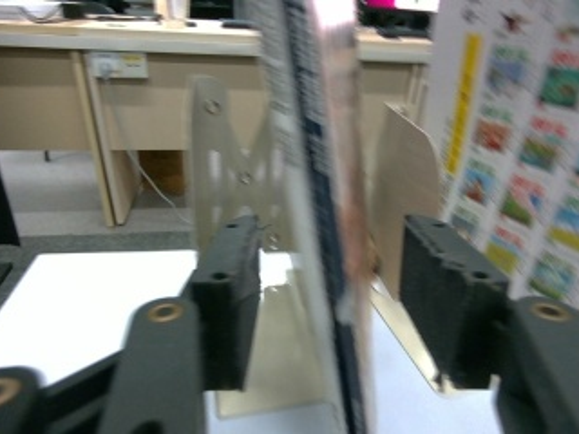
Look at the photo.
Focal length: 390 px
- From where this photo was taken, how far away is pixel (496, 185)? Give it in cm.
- That's 25.6 cm.
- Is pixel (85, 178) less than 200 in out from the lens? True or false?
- True.
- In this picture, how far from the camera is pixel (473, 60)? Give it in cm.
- I'd estimate 24.5 cm.
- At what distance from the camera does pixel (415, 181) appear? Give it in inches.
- 10.6 in or so.
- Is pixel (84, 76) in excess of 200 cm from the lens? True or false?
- False.
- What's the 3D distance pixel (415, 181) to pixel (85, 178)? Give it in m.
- Best guess: 2.098 m.
